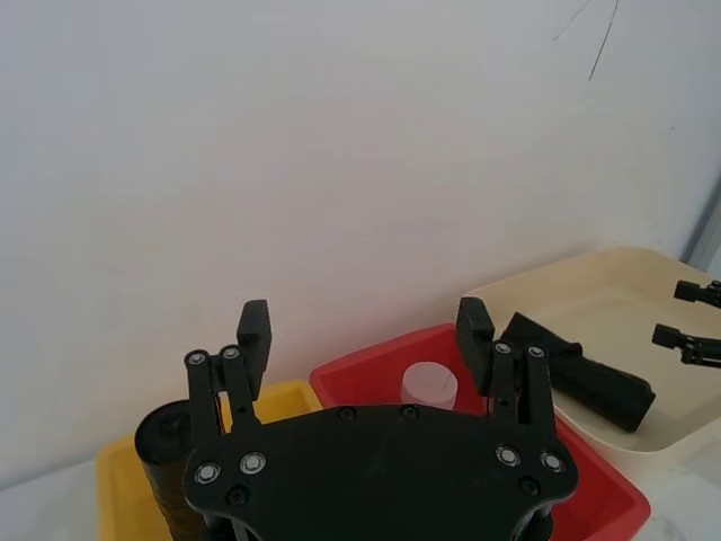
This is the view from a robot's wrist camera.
From the viewpoint of this photo, the spot at pixel 139,43 is 291 millimeters away.
The spot at pixel 347,520 lies at roughly 99 millimeters from the camera.
Comparing how far the spot at pixel 344,477 and the spot at pixel 231,91 are from the camera, the nearer is the spot at pixel 344,477.
A string stretched from the spot at pixel 192,95 to the spot at pixel 139,43 would measure 45 millimeters.
From where the picture was taken, the spot at pixel 35,20 is about 263 millimeters away.
The distance from the spot at pixel 290,273 to the spot at pixel 231,91 is 175 millimeters.
Of the two, the spot at pixel 192,95 and the spot at pixel 290,273, the one nearest the camera is the spot at pixel 192,95.
